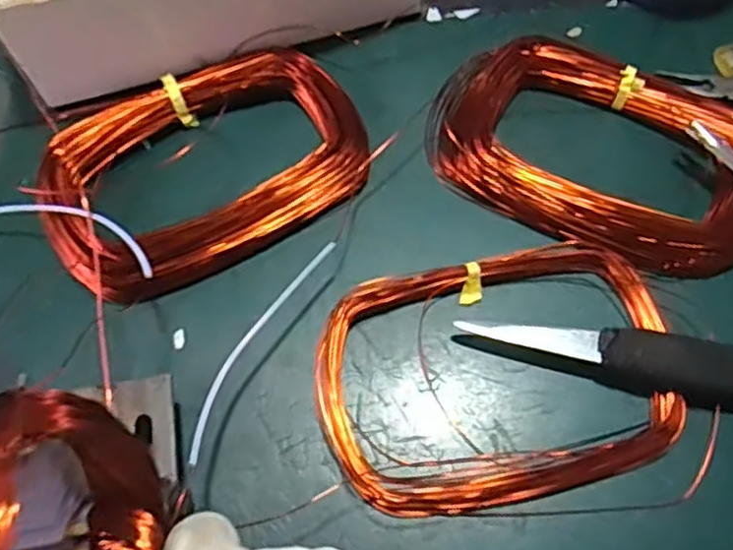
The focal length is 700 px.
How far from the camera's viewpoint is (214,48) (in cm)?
43.4

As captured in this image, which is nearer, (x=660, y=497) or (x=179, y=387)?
(x=660, y=497)

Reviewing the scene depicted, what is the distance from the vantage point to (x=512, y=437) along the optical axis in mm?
342

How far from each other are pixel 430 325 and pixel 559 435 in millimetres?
87

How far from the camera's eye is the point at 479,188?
0.404 meters

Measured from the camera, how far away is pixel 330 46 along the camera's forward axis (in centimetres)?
44.9

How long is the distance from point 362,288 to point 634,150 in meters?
0.190

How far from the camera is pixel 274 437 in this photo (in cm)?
35.1

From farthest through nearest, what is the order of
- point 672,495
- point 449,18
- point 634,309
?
point 449,18 → point 634,309 → point 672,495

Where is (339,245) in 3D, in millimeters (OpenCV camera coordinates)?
(-14, -16, 387)

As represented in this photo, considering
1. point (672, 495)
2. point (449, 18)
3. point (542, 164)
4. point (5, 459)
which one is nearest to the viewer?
point (5, 459)

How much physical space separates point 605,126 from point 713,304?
0.422ft

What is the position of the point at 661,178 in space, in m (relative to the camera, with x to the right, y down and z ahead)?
(0.174, -0.057, 0.400)

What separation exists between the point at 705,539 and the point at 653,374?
0.266 ft

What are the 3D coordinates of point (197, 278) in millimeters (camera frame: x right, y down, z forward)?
(-90, 2, 382)

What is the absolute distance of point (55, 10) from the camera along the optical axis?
1.245 feet

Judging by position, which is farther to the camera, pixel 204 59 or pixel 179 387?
pixel 204 59

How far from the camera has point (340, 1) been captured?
0.425 meters

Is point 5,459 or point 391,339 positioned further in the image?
point 391,339

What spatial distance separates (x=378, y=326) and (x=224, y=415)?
3.49 inches

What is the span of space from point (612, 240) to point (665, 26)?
171mm

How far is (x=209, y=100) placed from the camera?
42.0 cm

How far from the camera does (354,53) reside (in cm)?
44.7
